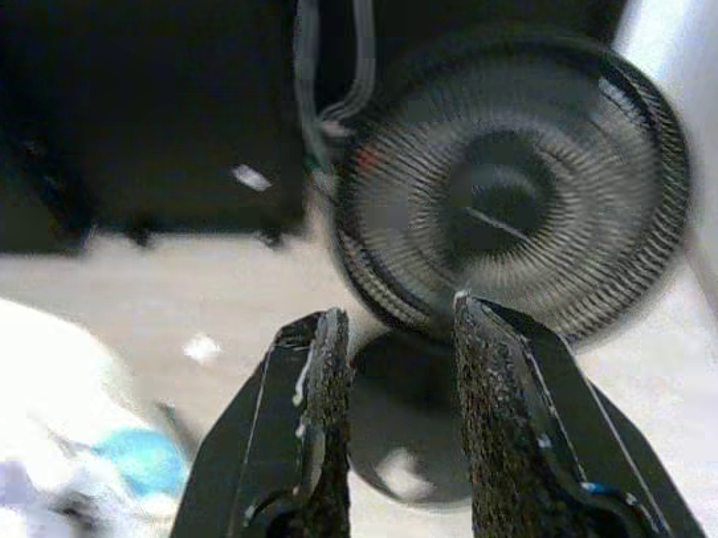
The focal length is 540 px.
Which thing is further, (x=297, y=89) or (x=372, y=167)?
(x=297, y=89)

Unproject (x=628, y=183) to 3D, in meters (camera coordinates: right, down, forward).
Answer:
(0.247, -0.078, 0.498)

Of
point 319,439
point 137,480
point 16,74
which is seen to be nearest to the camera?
point 319,439

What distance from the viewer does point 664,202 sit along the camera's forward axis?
483 mm

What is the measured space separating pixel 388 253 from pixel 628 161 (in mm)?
238

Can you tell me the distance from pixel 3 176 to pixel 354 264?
74.4 centimetres

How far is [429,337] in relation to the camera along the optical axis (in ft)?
1.956

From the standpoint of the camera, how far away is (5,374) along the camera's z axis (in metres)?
0.418

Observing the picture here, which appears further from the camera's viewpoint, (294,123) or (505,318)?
(294,123)

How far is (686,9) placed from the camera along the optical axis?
100.3 centimetres

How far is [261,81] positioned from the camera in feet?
2.841

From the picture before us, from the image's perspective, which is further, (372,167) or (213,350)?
(213,350)

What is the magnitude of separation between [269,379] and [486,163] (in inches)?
18.39

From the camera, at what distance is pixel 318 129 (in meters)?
1.002

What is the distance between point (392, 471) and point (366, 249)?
1.357 feet

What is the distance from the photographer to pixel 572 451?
6.1 centimetres

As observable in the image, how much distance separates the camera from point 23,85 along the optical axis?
2.869 feet

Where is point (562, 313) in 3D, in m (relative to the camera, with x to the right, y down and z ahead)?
(0.203, 0.045, 0.545)

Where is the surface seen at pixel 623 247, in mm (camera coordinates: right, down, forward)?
(251, -21, 517)

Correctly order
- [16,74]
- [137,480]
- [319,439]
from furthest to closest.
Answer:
[16,74] > [137,480] > [319,439]

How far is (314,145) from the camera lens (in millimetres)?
999

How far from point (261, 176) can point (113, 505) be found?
69.2cm
